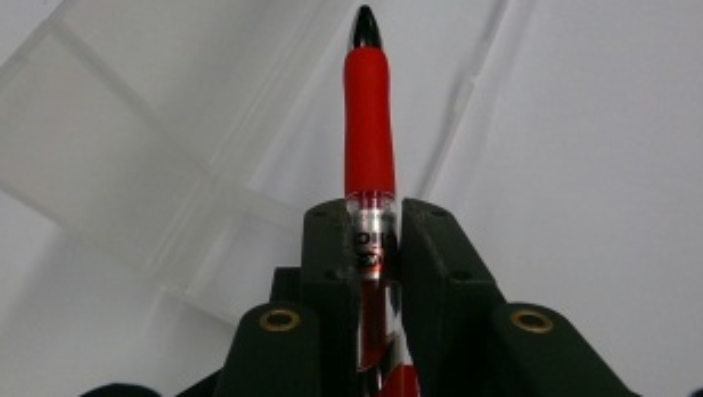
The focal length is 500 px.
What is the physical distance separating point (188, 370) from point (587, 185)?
0.537ft

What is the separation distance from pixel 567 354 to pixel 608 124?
0.557 feet

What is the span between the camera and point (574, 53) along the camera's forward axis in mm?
223

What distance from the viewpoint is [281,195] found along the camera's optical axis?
0.197m

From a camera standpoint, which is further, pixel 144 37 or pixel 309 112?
pixel 144 37

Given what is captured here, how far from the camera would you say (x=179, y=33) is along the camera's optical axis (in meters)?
0.234

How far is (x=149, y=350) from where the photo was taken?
0.172 meters

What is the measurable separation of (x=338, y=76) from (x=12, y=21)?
16.9 centimetres

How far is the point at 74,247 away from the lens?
0.189 m

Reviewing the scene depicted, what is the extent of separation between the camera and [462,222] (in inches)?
7.48

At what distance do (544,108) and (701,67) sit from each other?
2.82 inches

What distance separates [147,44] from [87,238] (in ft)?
0.324

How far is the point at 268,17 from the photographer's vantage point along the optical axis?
0.779 feet

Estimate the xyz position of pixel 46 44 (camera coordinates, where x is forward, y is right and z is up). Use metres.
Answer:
(0.208, -0.132, 0.067)

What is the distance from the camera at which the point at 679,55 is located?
0.220m

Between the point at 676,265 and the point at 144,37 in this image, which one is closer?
the point at 676,265

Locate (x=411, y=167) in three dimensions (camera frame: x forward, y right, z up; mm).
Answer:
(201, 24, 12)

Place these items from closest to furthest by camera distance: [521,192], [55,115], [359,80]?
[359,80]
[55,115]
[521,192]

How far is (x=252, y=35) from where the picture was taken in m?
0.233

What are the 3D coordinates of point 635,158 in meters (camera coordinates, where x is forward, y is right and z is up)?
(0.200, 0.112, 0.016)

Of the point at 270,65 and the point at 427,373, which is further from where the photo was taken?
the point at 270,65

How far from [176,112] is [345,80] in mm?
131

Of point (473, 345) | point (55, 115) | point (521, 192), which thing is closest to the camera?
point (473, 345)
